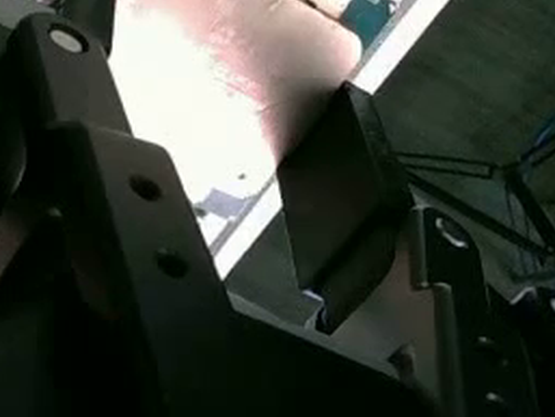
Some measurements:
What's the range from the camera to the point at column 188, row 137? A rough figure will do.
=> 15 cm from the camera.
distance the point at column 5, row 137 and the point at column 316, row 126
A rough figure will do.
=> Approximately 6 cm.
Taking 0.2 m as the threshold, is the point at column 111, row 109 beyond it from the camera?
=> No.
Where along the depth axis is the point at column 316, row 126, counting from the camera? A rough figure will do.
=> Maybe 15 cm.
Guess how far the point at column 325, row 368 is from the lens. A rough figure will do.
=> 9 cm from the camera.
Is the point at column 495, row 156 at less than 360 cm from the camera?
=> Yes.
